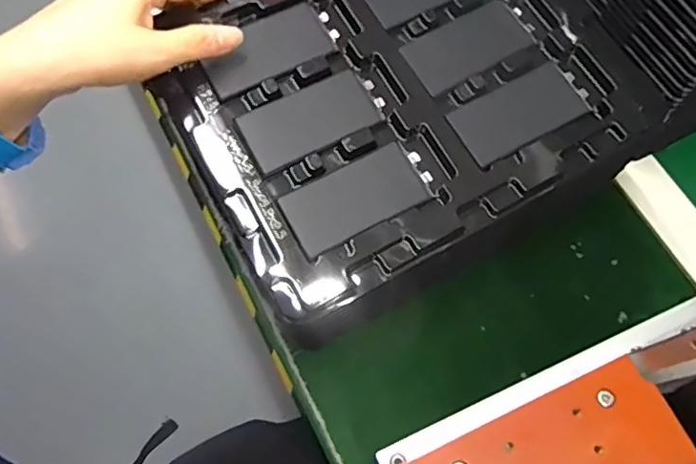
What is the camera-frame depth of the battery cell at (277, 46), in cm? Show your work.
Edge pixels: (207, 74), (322, 24)
Physical size across the view ≈ 8.1 cm
Size in pixels = sqrt((322 - 207)^2 + (74 - 24)^2) = 125 px
Focal length ≈ 570 px
Depth = focal length * physical size / size in pixels = 570 * 8.1 / 125 = 36.9 cm
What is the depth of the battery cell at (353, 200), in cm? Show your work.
Edge pixels: (291, 229), (413, 165)
Physical size across the view ≈ 8.3 cm
Size in pixels = sqrt((413 - 291)^2 + (229 - 165)^2) = 138 px
Depth = focal length * physical size / size in pixels = 570 * 8.3 / 138 = 34.3 cm
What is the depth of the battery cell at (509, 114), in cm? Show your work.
Edge pixels: (463, 143), (571, 84)
Physical size across the view ≈ 7.8 cm
Size in pixels = sqrt((571 - 463)^2 + (143 - 84)^2) = 123 px
Depth = focal length * physical size / size in pixels = 570 * 7.8 / 123 = 36.1 cm
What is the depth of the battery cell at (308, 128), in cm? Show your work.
Edge pixels: (248, 149), (367, 92)
Physical size across the view ≈ 8.3 cm
Size in pixels = sqrt((367 - 248)^2 + (149 - 92)^2) = 132 px
Depth = focal length * physical size / size in pixels = 570 * 8.3 / 132 = 35.8 cm
